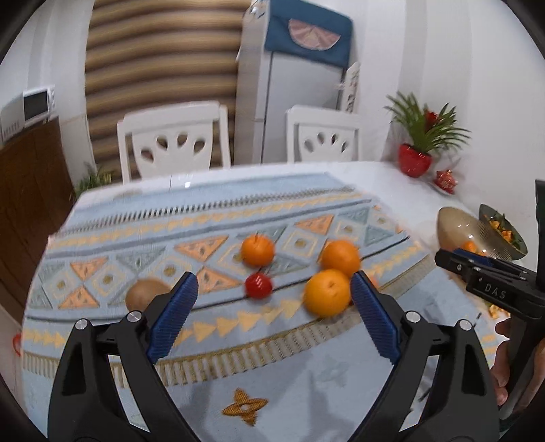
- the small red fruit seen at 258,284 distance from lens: 23.3 centimetres
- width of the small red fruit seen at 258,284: 3.1 centimetres
